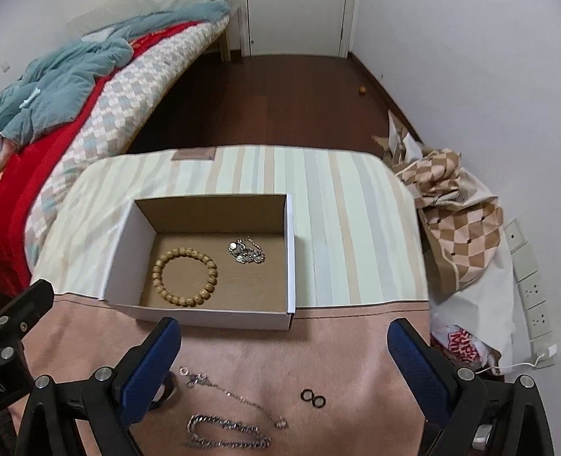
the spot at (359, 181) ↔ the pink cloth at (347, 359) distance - 24.2 cm.
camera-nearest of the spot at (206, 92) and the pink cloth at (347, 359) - The pink cloth at (347, 359).
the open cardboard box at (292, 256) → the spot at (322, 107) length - 134.7 cm.
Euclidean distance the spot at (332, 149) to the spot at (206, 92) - 97.4 cm.
